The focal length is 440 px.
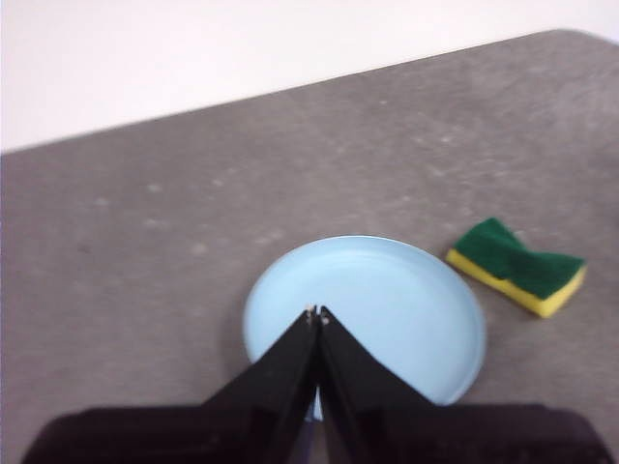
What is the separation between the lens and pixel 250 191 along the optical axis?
1.883 feet

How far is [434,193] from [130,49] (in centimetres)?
49.1

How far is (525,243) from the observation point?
1.589 feet

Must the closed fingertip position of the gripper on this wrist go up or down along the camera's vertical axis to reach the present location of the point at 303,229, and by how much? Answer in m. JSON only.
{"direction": "up", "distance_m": 0.030}

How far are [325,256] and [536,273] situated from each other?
19.5 cm

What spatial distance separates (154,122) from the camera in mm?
723

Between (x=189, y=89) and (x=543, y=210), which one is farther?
(x=189, y=89)

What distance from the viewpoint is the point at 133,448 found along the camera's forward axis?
0.171ft

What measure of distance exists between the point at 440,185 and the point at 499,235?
164mm

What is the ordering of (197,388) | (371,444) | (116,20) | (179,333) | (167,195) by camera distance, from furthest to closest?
(116,20), (167,195), (179,333), (197,388), (371,444)

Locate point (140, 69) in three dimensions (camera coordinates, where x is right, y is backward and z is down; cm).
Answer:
(-27.0, -67.7, -25.1)

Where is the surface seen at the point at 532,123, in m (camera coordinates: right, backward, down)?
(0.336, -0.688, -0.171)

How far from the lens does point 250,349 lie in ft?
1.19

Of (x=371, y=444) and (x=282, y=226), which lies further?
(x=282, y=226)

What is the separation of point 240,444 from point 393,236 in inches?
18.04

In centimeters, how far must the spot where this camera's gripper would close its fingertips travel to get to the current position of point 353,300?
29.3

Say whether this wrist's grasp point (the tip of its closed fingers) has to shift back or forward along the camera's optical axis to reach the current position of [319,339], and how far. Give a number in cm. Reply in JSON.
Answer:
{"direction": "back", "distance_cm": 2.3}

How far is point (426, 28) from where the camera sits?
86.3 centimetres

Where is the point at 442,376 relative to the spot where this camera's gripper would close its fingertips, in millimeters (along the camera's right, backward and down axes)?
(101, -221, 89)

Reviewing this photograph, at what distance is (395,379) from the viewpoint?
8.8cm

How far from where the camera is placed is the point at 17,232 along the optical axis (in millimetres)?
522

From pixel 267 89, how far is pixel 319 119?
135 mm

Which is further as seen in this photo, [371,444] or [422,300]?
[422,300]

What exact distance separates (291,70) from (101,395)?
2.020 ft

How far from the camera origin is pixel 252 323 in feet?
1.27

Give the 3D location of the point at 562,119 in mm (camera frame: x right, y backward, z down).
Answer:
(387, -697, -179)

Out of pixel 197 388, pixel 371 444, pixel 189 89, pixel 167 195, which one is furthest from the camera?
pixel 189 89
